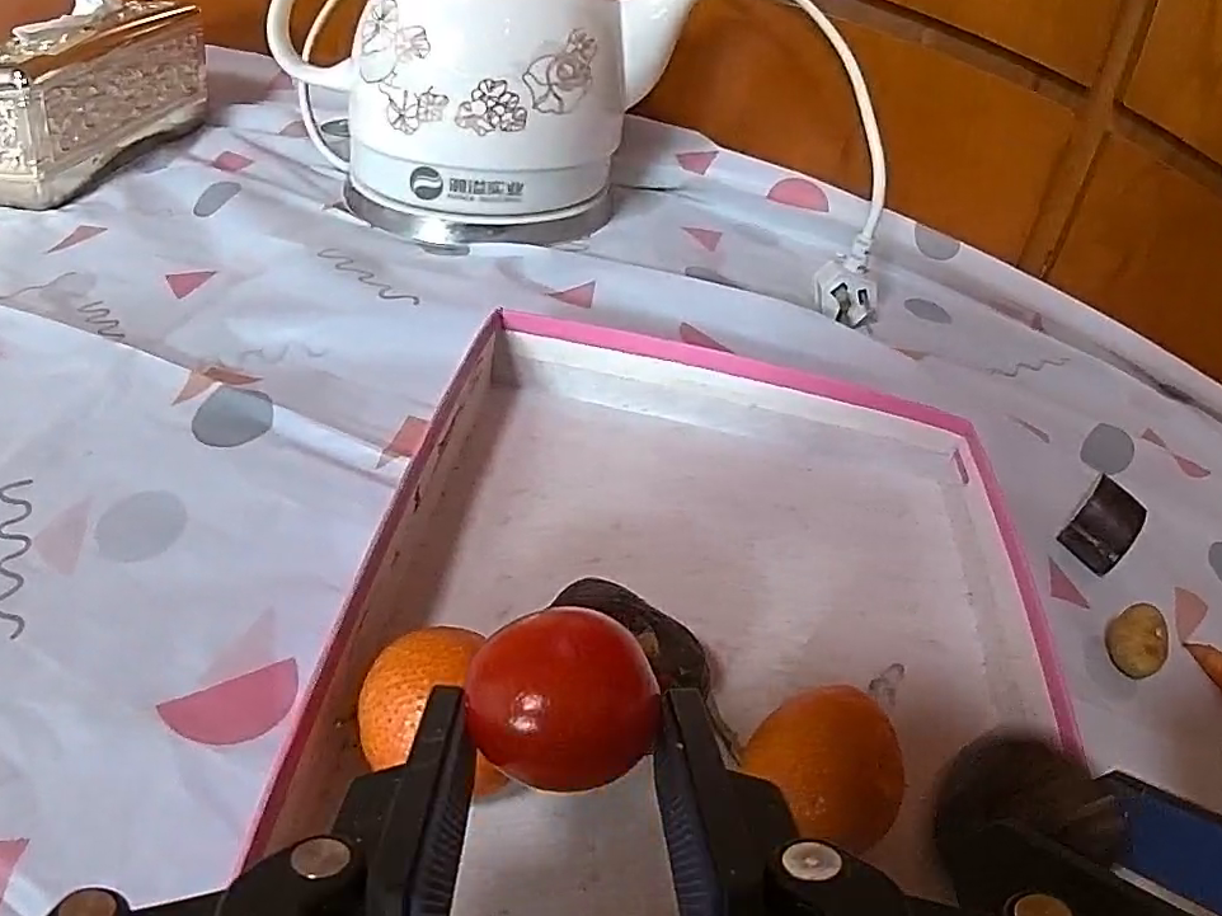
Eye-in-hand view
To grasp the red tomato at x=563, y=693, what opening width is needed? No need to be exact. 3cm
For the silver tissue box at x=41, y=113 and the red tomato at x=563, y=693, which is farther from the camera? the silver tissue box
What is the direct line distance between the silver tissue box at x=41, y=113 and the red tomato at x=563, y=693? No need to be exact. 46cm
